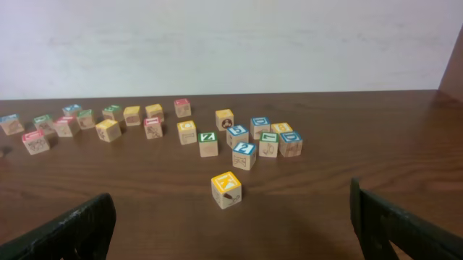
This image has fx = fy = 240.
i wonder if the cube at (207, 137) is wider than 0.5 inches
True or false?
True.
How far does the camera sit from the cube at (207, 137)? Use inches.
15.4 inches.
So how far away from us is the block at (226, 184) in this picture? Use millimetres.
297 millimetres.
